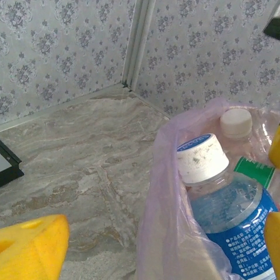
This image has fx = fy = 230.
**Looking at the gripper, is the blue-labelled Pocari Sweat bottle @ <235, 210> off to its left or its right?**
Right

**How far ahead of your fingertips is the blue-labelled Pocari Sweat bottle @ <235, 210>, counting only the way the gripper faces?**
About 1.2 inches

